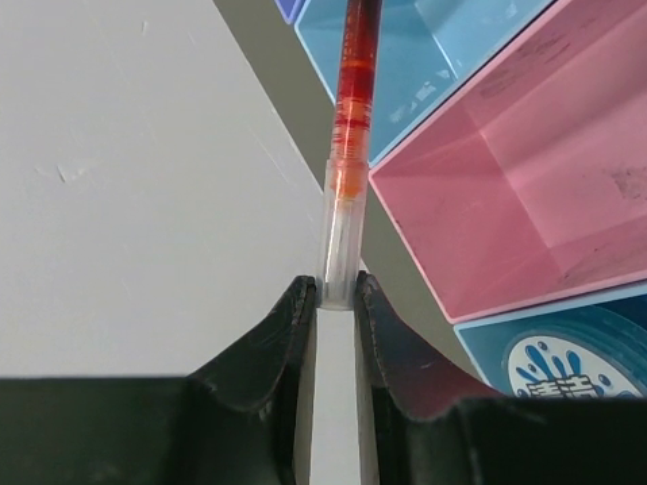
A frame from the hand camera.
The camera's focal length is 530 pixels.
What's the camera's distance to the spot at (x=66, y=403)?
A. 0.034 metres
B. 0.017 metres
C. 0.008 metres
A. 0.034 metres

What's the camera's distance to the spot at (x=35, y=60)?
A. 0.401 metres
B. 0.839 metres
A. 0.401 metres

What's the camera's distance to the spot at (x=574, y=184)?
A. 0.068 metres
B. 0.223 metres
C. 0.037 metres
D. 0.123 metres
B. 0.223 metres

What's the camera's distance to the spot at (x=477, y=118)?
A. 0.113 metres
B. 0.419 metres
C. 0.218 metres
C. 0.218 metres

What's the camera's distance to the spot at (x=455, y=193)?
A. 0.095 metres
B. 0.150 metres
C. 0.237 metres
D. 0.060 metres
C. 0.237 metres

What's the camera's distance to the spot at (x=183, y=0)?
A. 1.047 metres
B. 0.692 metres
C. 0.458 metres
C. 0.458 metres

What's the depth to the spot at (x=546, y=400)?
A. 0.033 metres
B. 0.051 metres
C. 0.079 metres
A. 0.033 metres

